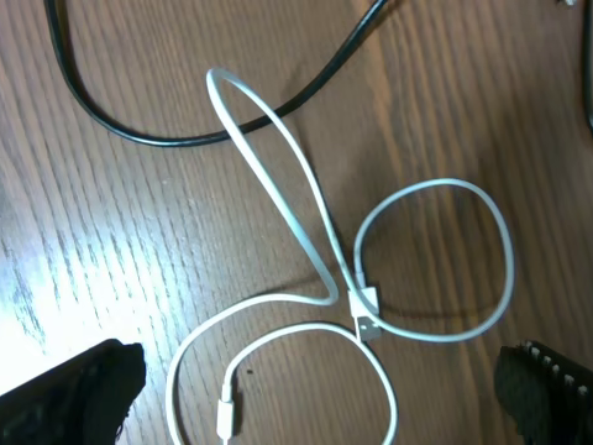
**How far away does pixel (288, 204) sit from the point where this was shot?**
203 millimetres from the camera.

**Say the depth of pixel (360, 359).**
It's 205 millimetres away.

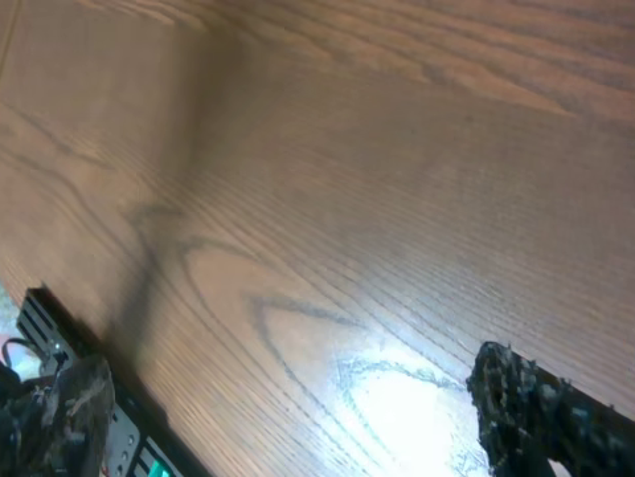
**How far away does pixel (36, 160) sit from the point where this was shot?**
610 millimetres from the camera.

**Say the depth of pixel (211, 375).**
It's 395 millimetres away.

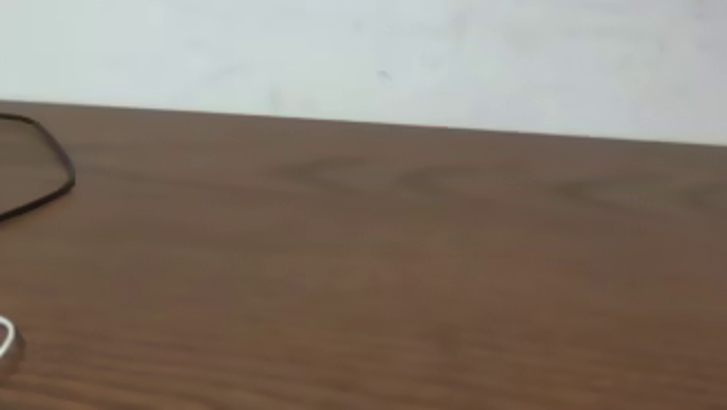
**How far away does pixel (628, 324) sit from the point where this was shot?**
404 millimetres from the camera.

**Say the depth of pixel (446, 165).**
It's 560 millimetres away.

